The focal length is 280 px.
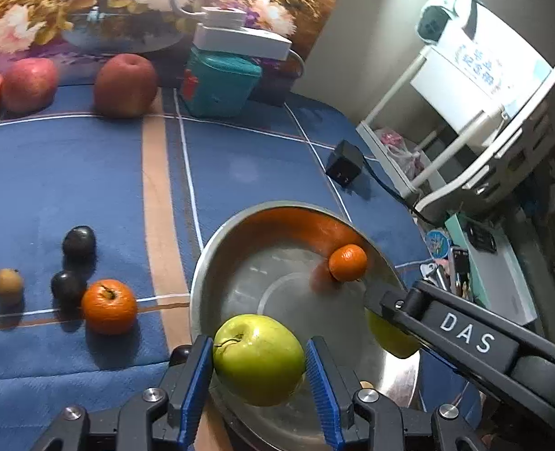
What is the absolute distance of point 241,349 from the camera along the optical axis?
0.311ft

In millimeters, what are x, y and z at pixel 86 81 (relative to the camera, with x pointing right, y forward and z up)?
(-252, 278, 213)

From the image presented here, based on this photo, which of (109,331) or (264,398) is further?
(109,331)

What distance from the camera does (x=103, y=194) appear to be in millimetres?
206

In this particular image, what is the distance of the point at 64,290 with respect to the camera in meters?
0.135

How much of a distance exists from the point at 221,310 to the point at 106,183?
153 millimetres

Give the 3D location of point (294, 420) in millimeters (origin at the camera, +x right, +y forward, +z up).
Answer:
(16, 174, -148)

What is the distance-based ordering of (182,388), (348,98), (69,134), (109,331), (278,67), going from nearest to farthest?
(182,388) < (109,331) < (69,134) < (278,67) < (348,98)

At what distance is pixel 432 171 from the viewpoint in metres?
0.498

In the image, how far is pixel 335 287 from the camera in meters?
0.274

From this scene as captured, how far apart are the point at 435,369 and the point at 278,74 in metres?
0.490

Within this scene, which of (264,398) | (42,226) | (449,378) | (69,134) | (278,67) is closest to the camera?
(264,398)

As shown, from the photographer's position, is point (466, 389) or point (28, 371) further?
point (466, 389)

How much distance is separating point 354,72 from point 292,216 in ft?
1.509

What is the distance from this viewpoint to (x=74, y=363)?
12.6 centimetres

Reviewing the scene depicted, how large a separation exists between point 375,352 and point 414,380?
2.05 inches

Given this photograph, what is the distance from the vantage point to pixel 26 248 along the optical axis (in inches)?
5.76

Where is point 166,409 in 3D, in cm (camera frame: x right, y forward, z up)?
(-3.1, 6.1, -5.1)

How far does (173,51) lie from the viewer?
12.32 inches

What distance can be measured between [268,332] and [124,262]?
13.8 centimetres

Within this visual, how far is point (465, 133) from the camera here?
429 millimetres

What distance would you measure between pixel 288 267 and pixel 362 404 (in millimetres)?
196
